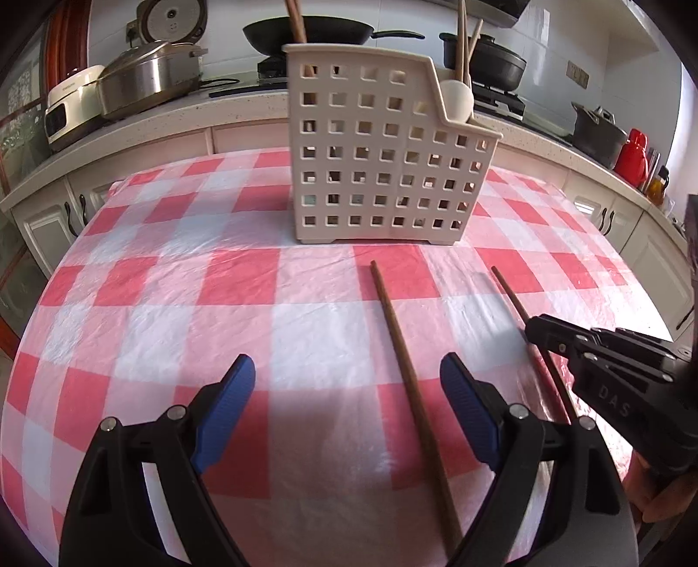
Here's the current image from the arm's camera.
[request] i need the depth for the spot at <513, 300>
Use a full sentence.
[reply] Measured from the camera, the spot at <513, 300> is 18.3 cm away.
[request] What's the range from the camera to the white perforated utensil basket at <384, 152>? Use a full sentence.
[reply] The white perforated utensil basket at <384, 152> sits 16.0 cm from the camera.
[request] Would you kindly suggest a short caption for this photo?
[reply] Robotic grippers at a kitchen table
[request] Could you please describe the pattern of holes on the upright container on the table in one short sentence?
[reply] It has rows of small, squarish holes arranged in a grid.
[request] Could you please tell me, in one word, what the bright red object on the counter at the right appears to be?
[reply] Thermos
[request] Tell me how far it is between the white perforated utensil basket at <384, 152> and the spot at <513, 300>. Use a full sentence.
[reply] The spot at <513, 300> lies at a distance from the white perforated utensil basket at <384, 152> of about 14.6 cm.
